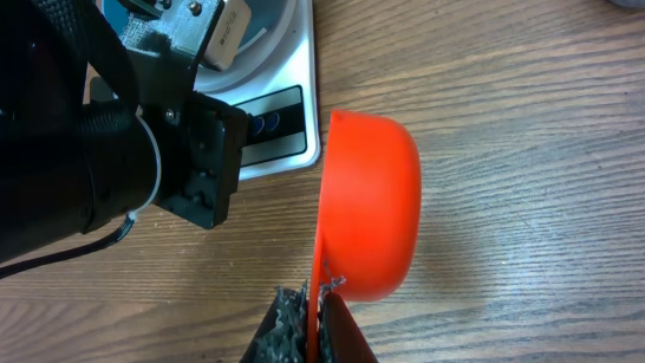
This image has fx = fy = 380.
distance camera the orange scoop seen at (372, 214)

9.7 cm

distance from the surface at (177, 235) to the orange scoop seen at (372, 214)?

28.2 cm

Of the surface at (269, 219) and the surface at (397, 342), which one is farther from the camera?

The surface at (269, 219)

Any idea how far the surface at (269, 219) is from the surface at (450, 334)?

15.0 cm

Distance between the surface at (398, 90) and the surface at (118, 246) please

29.6 cm

